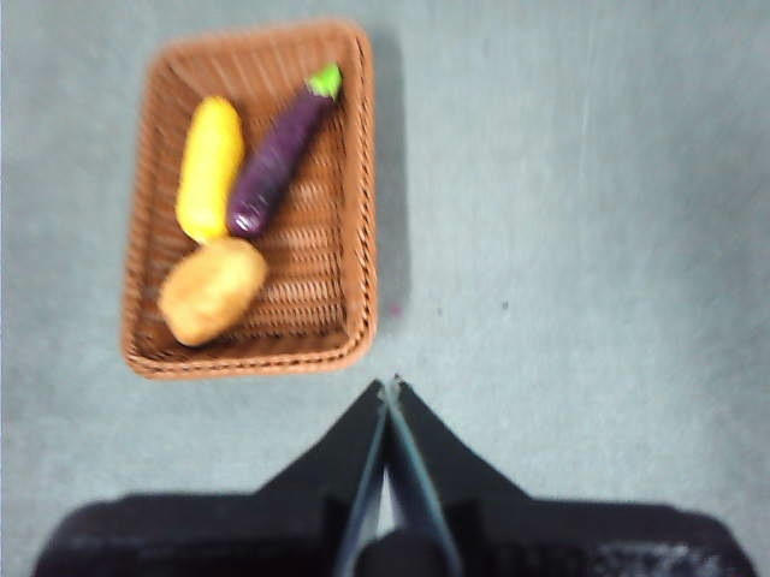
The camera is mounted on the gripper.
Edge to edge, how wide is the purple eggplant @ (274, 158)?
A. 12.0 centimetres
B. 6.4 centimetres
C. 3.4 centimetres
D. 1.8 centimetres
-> C.
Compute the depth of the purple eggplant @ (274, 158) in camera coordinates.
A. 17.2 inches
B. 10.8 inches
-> A.
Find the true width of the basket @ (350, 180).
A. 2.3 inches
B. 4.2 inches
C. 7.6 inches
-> C.
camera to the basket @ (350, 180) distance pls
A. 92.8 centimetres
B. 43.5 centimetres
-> B.
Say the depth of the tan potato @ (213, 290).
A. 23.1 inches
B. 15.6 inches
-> B.
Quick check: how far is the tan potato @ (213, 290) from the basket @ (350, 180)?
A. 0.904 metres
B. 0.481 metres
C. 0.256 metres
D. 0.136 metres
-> D.
